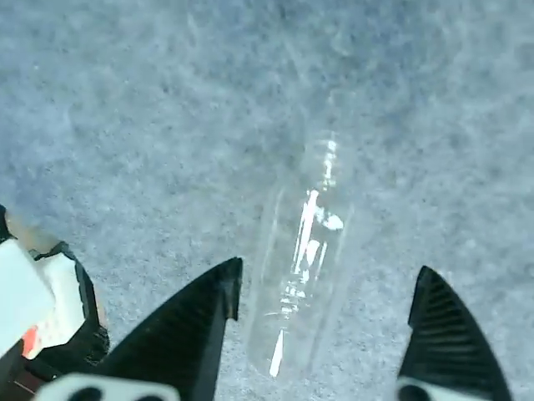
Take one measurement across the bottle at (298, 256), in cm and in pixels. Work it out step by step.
Real size ≈ 3.9 cm
Edges: (258, 251), (338, 261)
Size in pixels = sqrt((338 - 258)^2 + (261 - 251)^2) = 81 px
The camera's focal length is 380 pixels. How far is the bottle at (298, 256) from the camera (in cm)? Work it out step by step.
Depth = focal length * real size / size in pixels = 380 * 3.9 / 81 = 18.3 cm
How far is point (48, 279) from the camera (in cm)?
21.1
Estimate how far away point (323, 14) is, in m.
0.134
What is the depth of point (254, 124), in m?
0.156
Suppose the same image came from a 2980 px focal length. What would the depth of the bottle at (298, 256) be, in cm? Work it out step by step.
Depth = focal length * real size / size in pixels = 2980 * 3.9 / 81 = 143.5 cm
